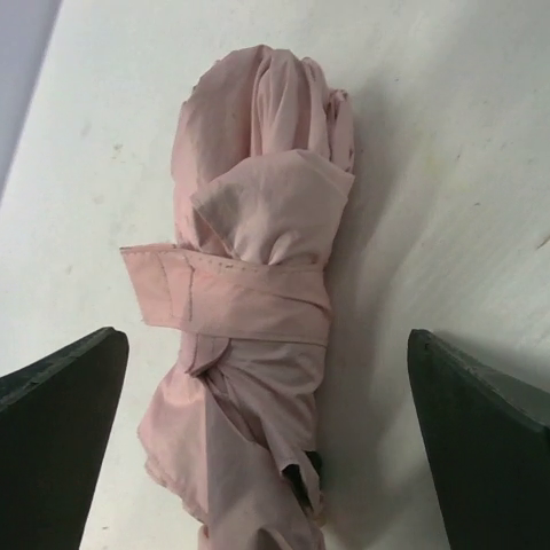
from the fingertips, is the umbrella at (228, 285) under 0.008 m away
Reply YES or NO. NO
